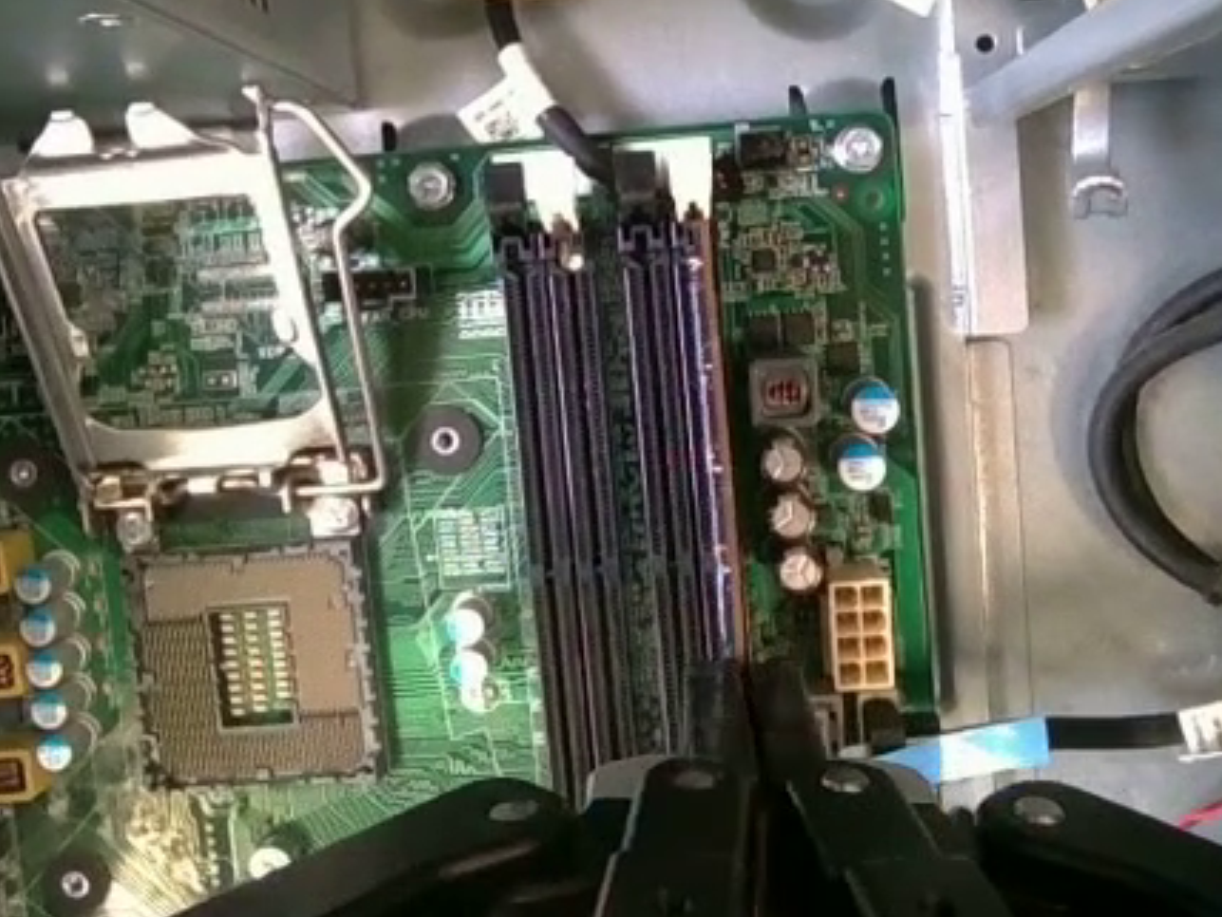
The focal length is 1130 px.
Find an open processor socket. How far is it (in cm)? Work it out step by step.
Location: (254, 667)
Edges: (248, 553), (264, 777)
Size in the image = √((264 − 248)² + (777 − 553)²) = 225 px
True size ≈ 4.1 cm
Distance from the camera = focal length × true size / size in the image = 1130 × 4.1 / 225 = 20.6 cm
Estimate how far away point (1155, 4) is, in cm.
11.2
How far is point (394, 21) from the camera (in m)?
0.20
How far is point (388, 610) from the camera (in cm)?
19.7
